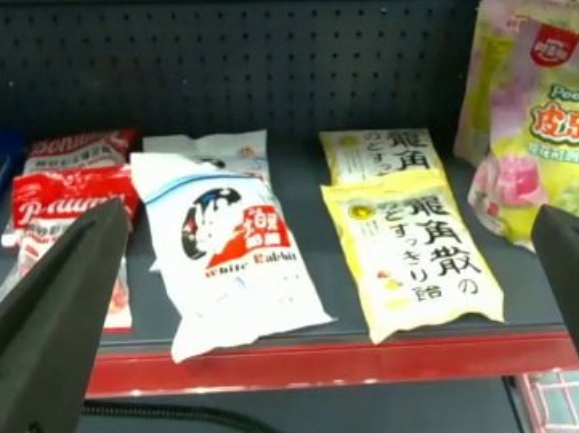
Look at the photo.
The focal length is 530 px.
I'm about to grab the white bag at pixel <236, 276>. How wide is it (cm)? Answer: 9.9 centimeters
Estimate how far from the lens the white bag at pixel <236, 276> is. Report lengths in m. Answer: 0.381 meters
